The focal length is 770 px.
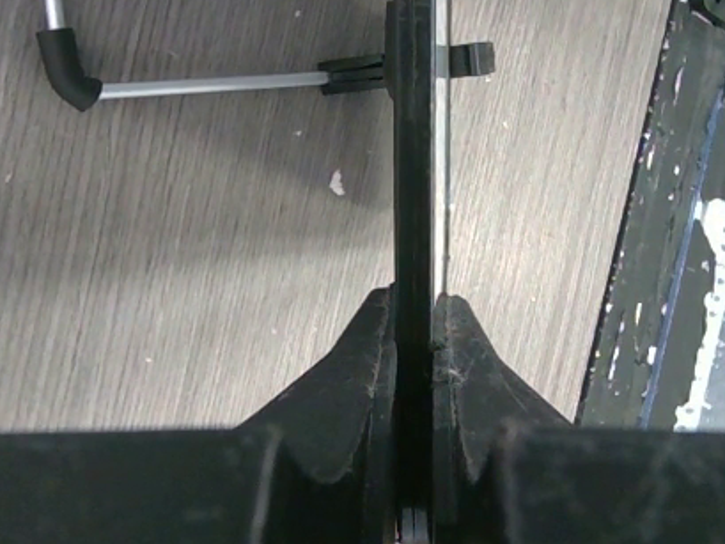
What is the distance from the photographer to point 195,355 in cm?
28.9

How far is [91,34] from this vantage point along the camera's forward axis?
0.244 metres

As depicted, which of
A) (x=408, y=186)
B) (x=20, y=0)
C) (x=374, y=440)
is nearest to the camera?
(x=374, y=440)

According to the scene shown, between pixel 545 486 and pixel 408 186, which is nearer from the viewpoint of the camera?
pixel 545 486

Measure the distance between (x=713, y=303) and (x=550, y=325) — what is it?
0.159m

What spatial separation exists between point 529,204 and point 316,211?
4.86 inches

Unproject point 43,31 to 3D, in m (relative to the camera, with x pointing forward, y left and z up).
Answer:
(0.225, 0.092, 0.070)

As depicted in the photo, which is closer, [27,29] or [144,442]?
[144,442]

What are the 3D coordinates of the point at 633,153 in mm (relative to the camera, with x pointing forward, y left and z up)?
(419, -154, 67)

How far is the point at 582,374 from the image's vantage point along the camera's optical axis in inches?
16.87

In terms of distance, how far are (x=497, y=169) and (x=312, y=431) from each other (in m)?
0.294

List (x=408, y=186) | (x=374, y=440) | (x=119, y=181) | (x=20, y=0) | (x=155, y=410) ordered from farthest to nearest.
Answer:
(x=155, y=410)
(x=119, y=181)
(x=20, y=0)
(x=408, y=186)
(x=374, y=440)

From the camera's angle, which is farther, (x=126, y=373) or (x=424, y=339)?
(x=126, y=373)

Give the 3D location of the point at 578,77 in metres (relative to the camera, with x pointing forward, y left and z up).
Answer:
(0.380, -0.111, 0.100)

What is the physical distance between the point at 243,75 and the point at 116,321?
0.097 meters

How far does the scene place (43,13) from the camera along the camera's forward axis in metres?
0.236

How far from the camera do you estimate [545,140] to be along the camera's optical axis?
375 millimetres

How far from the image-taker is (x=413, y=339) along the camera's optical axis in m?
0.112

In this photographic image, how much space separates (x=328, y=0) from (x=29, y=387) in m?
0.172

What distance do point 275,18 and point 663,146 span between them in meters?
0.260

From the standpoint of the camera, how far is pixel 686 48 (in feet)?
1.401

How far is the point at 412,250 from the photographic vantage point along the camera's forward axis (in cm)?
11.1

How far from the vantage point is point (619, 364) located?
0.445 metres
